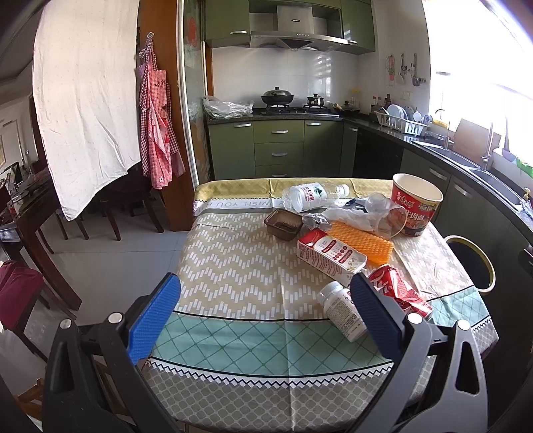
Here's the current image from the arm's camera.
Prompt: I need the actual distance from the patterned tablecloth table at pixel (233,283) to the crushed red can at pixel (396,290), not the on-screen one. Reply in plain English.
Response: About 24 cm, straight-line.

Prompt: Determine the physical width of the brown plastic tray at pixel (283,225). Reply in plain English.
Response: Best guess: 7 cm.

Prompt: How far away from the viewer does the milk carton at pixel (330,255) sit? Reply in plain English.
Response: Its depth is about 31 cm.

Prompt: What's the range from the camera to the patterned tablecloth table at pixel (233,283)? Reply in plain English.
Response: That's 32 cm.

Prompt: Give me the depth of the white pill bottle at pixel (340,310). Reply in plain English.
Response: About 22 cm.

